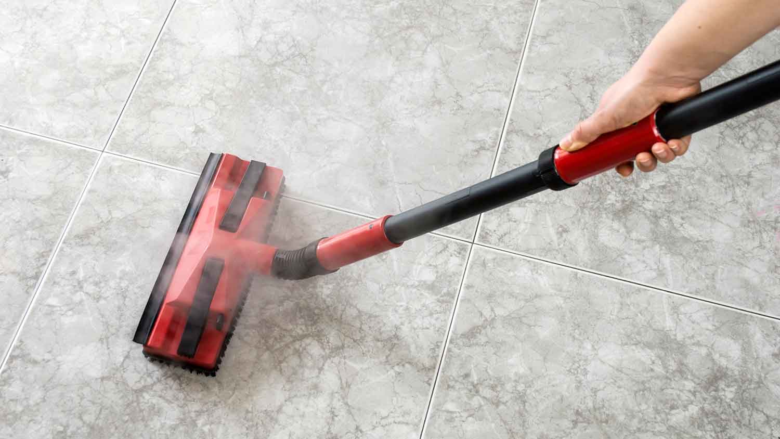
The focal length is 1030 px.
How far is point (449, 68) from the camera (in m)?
1.595
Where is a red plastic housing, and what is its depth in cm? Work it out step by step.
Pixel: (221, 248)
Edges: (176, 360), (265, 167)
Apparent size = √((265 − 176)² + (360 − 167)²) = 213 px
Real size ≈ 28.2 cm
Distance from the camera = focal length × real size / apparent size = 1030 × 28.2 / 213 = 136.4 cm
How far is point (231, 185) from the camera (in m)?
1.442
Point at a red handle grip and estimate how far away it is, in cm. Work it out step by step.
Pixel: (608, 151)
Edges: (558, 172), (658, 129)
Apparent size = √((658 − 558)² + (172 − 129)²) = 109 px
Real size ≈ 11.2 cm
Distance from the camera = focal length × real size / apparent size = 1030 × 11.2 / 109 = 105.8 cm
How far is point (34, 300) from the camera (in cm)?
144.4
